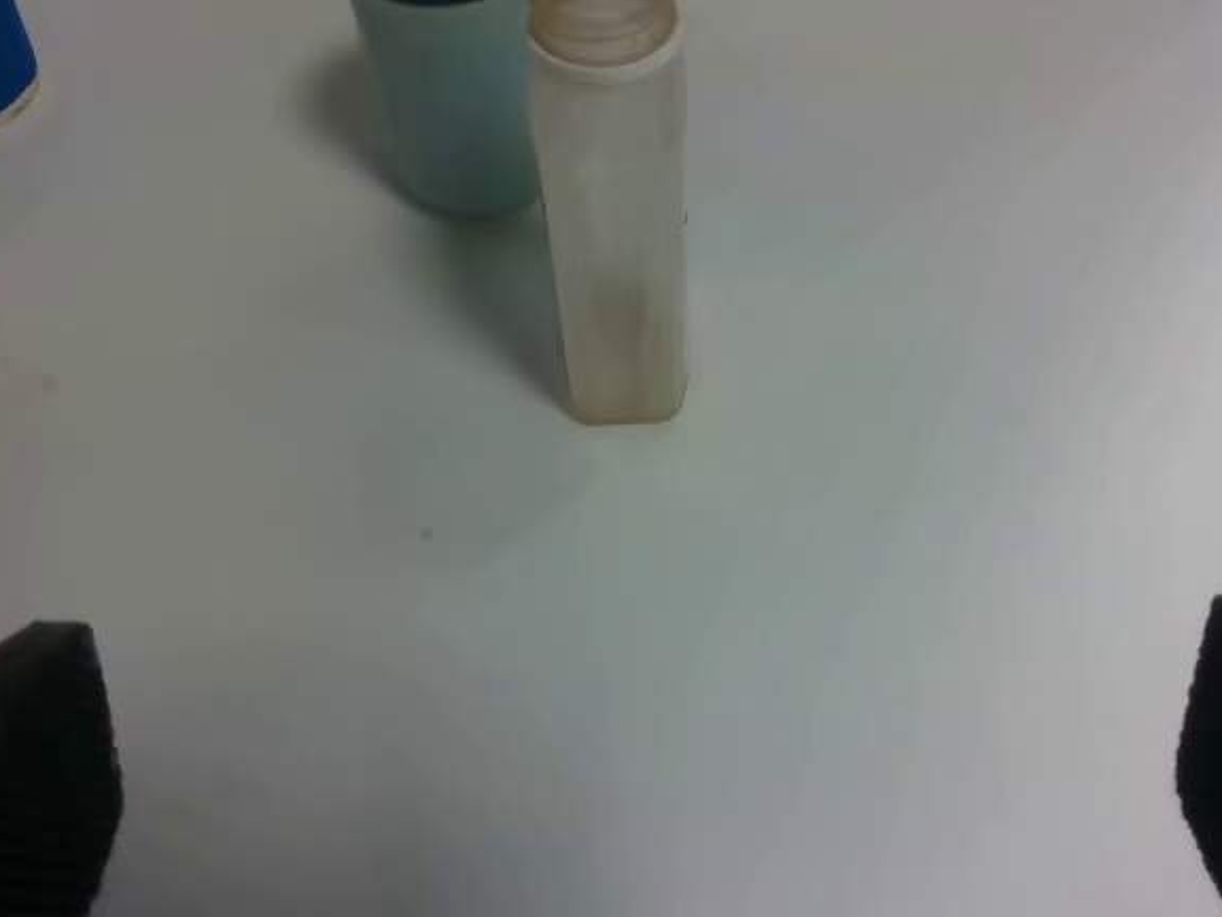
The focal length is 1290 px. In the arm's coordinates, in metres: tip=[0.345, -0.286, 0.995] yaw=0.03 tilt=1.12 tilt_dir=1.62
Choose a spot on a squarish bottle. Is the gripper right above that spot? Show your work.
Squarish bottle: pixel (616, 196)
Going straight down, the gripper lands: below the image
Offset right in the image ≈ -0.001 m
Offset up in the image ≈ 0.205 m
Image right, in the arm's axes = (cos(yaw), sin(yaw)) = (cos(0.03), sin(0.03)) = (1.000, 0.030)
Image up, in the arm's axes = (-sin(yaw), cos(yaw)) = (-0.030, 1.000)
Move = offset right × image right + offset up × image up = -0.001 × (1.000, 0.030) + 0.205 × (-0.030, 1.000) = (-0.007, 0.205) m
Goal = tip + move = (0.345, -0.286) + (-0.007, 0.205) = (0.338, -0.081) m
Distance to move = √((-0.007)² + 0.205²) = 0.205 m
Lined up (within 0.02 m)? 0.205 ≥ 0.02, so no
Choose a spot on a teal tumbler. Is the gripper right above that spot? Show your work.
Teal tumbler: pixel (444, 45)
Going straight down, the gripper lands: below the image
Offset right in the image ≈ -0.054 m
Offset up in the image ≈ 0.299 m
Image right, in the arm's axes = (cos(yaw), sin(yaw)) = (cos(0.03), sin(0.03)) = (1.000, 0.030)
Image up, in the arm's axes = (-sin(yaw), cos(yaw)) = (-0.030, 1.000)
Move = offset right × image right + offset up × image up = -0.054 × (1.000, 0.030) + 0.299 × (-0.030, 1.000) = (-0.063, 0.297) m
Goal = tip + move = (0.345, -0.286) + (-0.063, 0.297) = (0.282, 0.011) m
Distance to move = √((-0.063)² + 0.297²) = 0.304 m
Lined up (within 0.02 m)? 0.304 ≥ 0.02, so no
